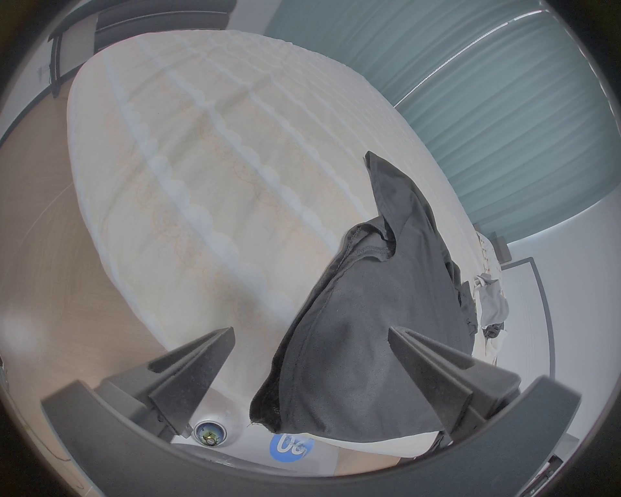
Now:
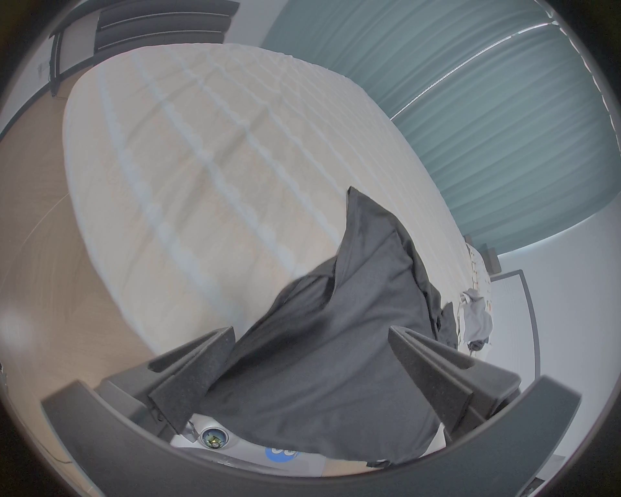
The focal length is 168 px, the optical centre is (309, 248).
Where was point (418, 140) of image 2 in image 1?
[422, 127]
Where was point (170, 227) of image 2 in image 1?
[163, 161]
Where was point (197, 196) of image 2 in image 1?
[196, 136]
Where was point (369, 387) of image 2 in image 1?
[395, 365]
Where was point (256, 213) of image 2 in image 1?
[259, 155]
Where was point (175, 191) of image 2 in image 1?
[173, 131]
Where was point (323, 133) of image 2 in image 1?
[327, 102]
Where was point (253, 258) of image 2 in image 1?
[253, 196]
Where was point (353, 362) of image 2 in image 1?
[375, 332]
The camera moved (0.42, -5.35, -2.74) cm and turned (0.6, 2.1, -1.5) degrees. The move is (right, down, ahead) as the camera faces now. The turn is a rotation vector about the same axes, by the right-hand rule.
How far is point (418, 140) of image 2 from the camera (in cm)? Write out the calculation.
Same point in image 1: (422, 127)
Lens distortion: too large to triangulate
Depth: about 111.6 cm
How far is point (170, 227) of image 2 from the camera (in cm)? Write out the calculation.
Same point in image 1: (163, 161)
Lens distortion: too large to triangulate
Depth: about 12.2 cm
